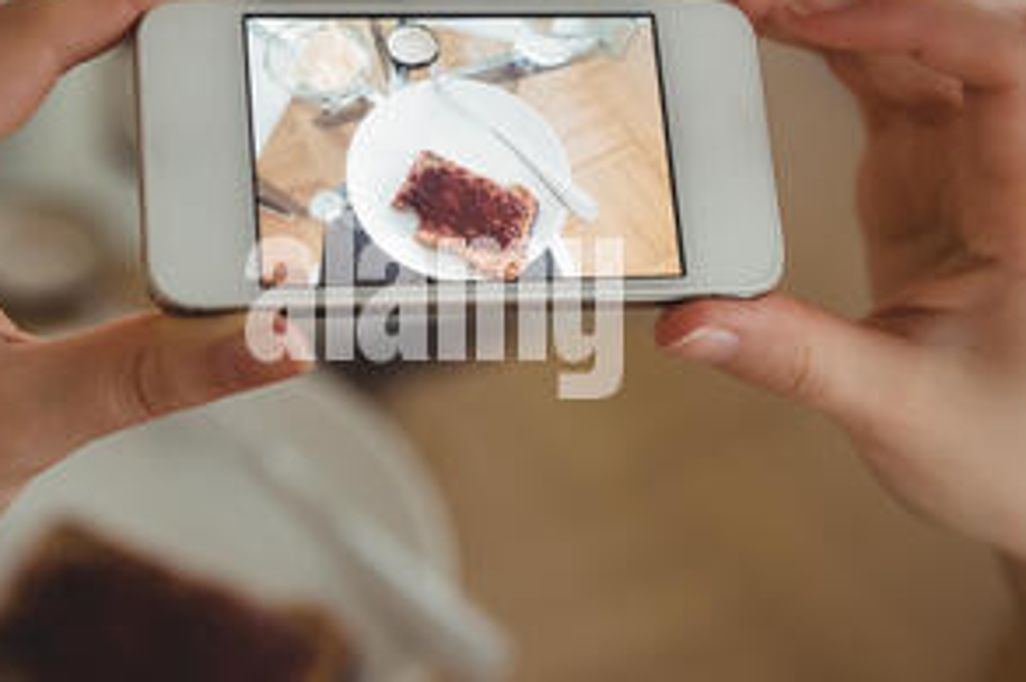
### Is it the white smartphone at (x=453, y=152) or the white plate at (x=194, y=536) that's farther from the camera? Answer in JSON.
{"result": "white plate"}

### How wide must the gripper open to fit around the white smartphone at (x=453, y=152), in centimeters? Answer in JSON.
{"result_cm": 6}

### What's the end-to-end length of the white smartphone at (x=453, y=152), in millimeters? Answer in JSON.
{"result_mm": 136}

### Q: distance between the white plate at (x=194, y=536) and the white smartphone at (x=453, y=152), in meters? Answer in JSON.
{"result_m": 0.18}

